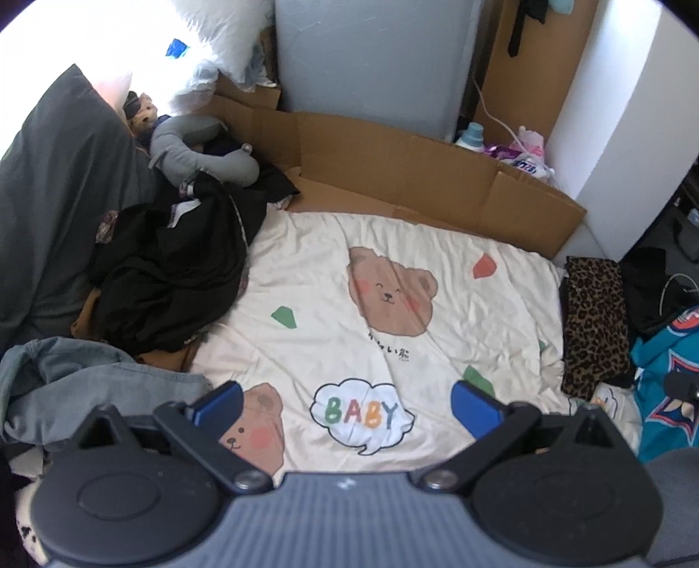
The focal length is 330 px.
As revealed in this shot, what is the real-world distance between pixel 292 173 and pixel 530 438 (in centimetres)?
95.3

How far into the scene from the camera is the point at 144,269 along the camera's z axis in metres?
0.50

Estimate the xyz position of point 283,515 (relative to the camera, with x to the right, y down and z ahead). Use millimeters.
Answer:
(-11, 36, 50)

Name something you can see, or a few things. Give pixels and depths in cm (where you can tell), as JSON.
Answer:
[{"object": "grey neck pillow", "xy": [197, 149]}, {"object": "cream bear-print bed sheet", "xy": [437, 349], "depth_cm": 61.1}, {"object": "folded leopard-print garment", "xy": [593, 323], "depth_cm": 55.4}]

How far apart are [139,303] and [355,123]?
61.5cm

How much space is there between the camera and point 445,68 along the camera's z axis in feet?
1.73

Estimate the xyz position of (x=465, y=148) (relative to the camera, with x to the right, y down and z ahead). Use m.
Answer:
(0.268, -0.364, 0.630)

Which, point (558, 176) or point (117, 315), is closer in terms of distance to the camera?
point (117, 315)

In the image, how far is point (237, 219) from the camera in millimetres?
645

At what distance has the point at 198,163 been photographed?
59.1 cm

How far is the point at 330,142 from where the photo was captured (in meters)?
0.77

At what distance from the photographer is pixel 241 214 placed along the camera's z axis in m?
0.66

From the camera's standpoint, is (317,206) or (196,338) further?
(317,206)

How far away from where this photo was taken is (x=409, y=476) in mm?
62

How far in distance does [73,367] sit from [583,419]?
0.62 metres

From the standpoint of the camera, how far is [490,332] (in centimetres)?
63.1

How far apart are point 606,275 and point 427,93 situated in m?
0.60
